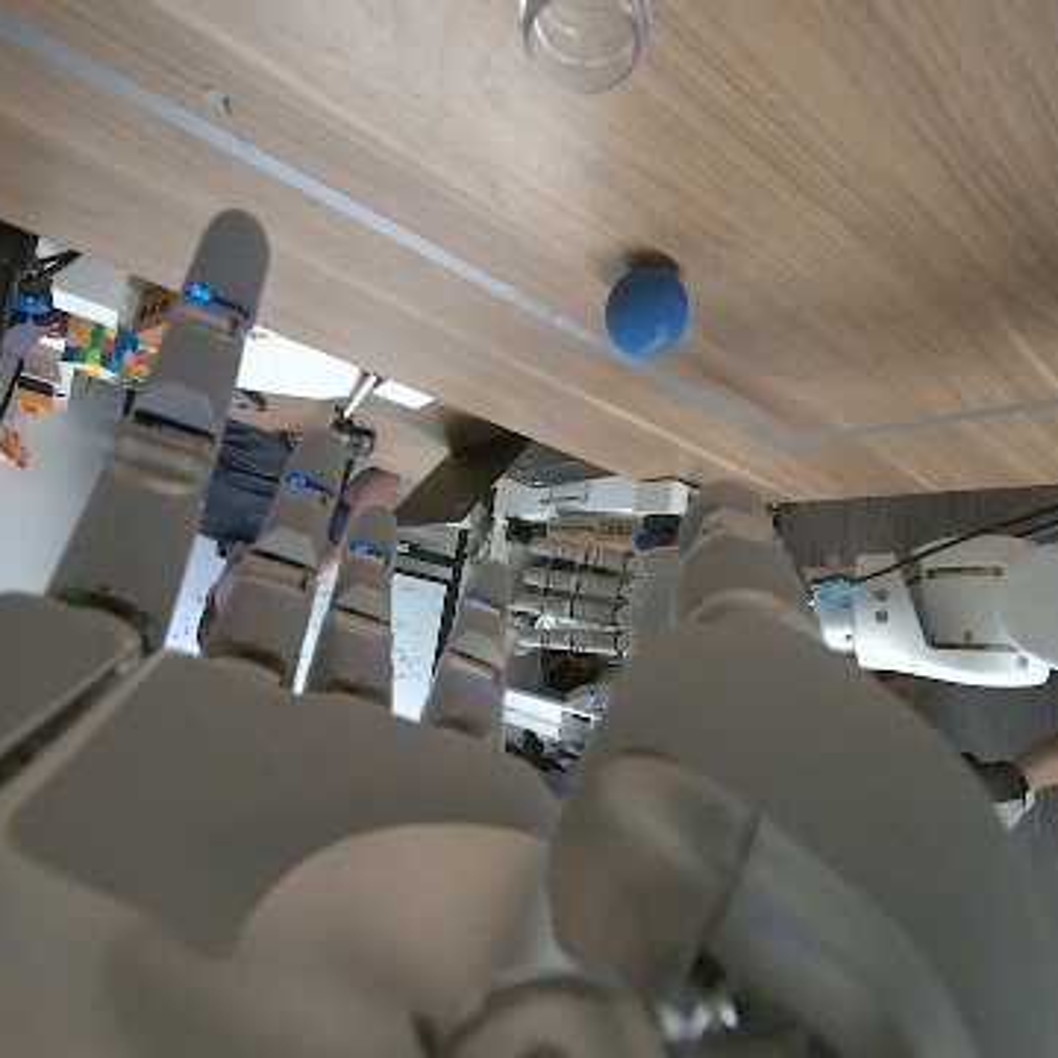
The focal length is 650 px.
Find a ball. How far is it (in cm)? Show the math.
Pixel: (650, 292)
Edge pixels: (606, 311), (686, 311)
Span in pixels = 686 − 606 = 80 px
Actual span ≈ 5.2 cm
Depth = focal length × actual span / span in pixels = 650 × 5.2 / 80 = 42.2 cm
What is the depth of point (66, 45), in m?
0.353
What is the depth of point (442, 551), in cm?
256.5
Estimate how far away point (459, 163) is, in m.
0.385
